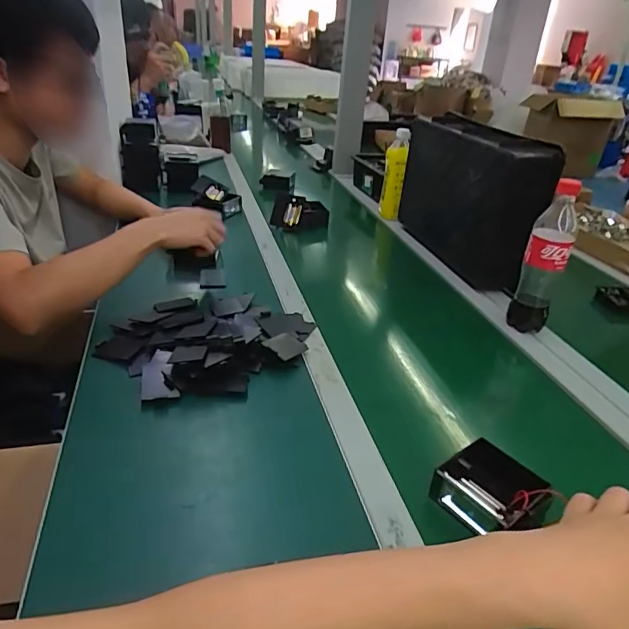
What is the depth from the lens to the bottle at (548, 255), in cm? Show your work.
Edges: (572, 179), (521, 333)
Actual span across the line of sight ≈ 25.4 cm
Span in pixels = √((572 − 521)² + (333 − 179)²) = 162 px
Focal length ≈ 490 px
Distance from the camera = focal length × actual span / span in pixels = 490 × 25.4 / 162 = 76.8 cm
